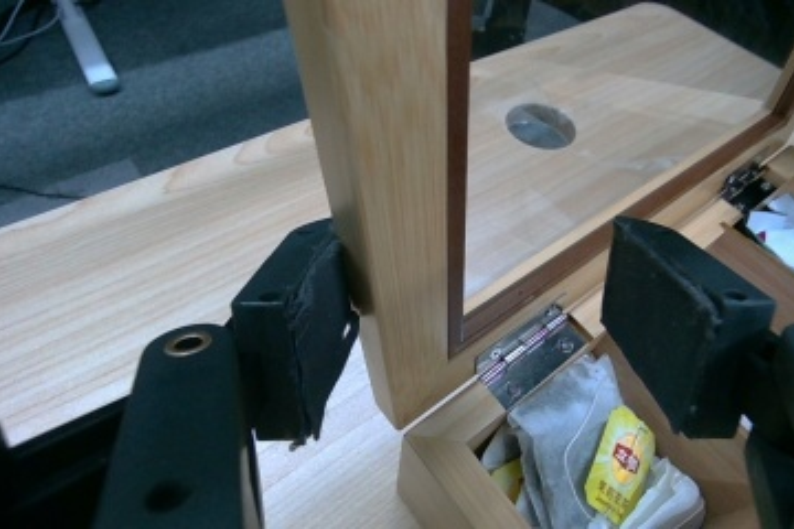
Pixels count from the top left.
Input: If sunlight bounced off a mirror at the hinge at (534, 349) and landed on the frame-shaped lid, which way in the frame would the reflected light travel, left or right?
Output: Left.
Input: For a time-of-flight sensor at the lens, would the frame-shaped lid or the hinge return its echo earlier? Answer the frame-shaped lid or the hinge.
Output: The frame-shaped lid.
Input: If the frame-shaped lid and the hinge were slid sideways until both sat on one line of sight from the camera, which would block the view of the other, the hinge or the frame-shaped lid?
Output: The frame-shaped lid.
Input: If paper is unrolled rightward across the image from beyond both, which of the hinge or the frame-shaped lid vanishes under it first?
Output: The frame-shaped lid.
